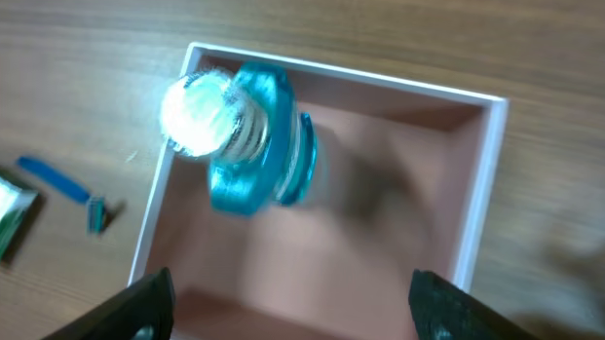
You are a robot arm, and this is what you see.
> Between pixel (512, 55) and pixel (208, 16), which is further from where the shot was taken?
That's pixel (208, 16).
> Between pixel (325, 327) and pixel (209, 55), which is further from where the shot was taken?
That's pixel (325, 327).
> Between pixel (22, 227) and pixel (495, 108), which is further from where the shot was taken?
That's pixel (22, 227).
